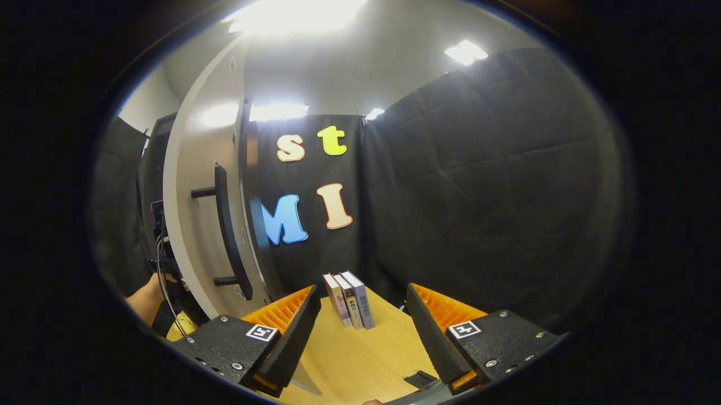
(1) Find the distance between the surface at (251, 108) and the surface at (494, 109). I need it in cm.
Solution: I get 87.3cm.
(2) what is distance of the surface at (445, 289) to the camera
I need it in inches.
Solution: About 27.4in.
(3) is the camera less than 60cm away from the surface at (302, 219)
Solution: nope
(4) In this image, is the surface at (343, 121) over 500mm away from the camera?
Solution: yep
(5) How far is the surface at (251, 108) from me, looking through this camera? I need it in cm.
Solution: That's 40.9cm.
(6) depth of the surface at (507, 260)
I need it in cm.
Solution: About 47.2cm.
